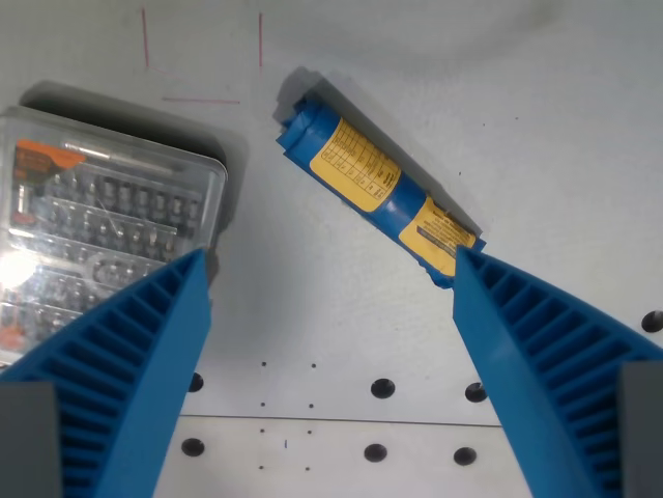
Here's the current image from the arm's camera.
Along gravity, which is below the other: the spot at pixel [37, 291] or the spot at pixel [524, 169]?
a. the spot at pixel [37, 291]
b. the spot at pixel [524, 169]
b. the spot at pixel [524, 169]
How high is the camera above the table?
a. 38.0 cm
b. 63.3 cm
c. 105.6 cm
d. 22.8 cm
a. 38.0 cm
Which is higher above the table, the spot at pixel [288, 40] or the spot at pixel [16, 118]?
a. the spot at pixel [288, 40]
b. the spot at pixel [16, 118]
b. the spot at pixel [16, 118]
